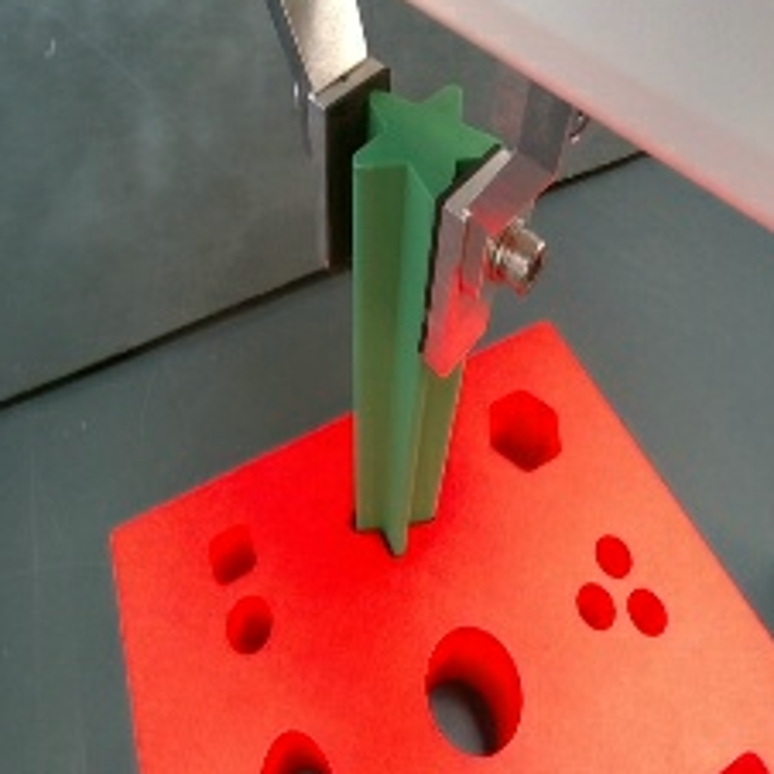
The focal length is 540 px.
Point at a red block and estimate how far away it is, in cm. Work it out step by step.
Position in the image: (381, 655)
Endpoints: (114, 575), (727, 575)
Apparent size = 727 - 114 = 613 px
True size ≈ 25.2 cm
Depth = focal length · true size / apparent size = 540 · 25.2 / 613 = 22.2 cm
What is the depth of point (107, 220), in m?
0.33
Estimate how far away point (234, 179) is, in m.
0.34
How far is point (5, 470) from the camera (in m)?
0.30
